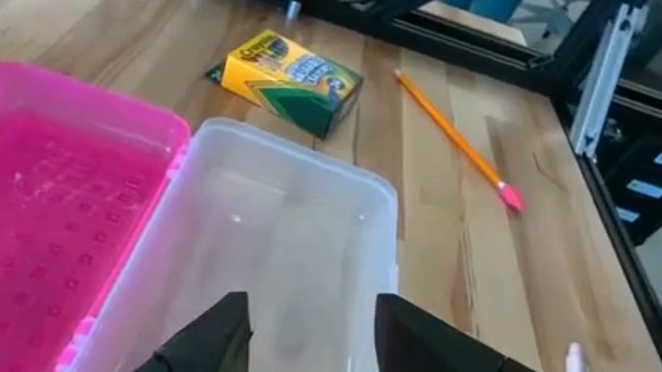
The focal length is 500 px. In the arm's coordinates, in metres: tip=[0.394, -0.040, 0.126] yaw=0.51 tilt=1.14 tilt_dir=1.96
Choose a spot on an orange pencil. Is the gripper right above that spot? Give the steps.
Orange pencil: at (510, 195)
Going straight down, the gripper lands: below the picture
Gap right in the picture ≈ 0.219 m
Gap up in the picture ≈ 0.243 m
Picture right, in the arm's axes = (cos(yaw), sin(yaw)) = (cos(0.51), sin(0.51)) = (0.873, 0.488)
Picture up, in the arm's axes = (-sin(yaw), cos(yaw)) = (-0.488, 0.873)
Move = gap right × picture right + gap up × picture up = 0.219 × (0.873, 0.488) + 0.243 × (-0.488, 0.873) = (0.073, 0.319) m
Target = tip + move = (0.394, -0.040) + (0.073, 0.319) = (0.467, 0.279) m
Distance to move = √(0.073² + 0.319²) = 0.327 m
Lined up (within 0.02 m)? 0.327 ≥ 0.02, so no
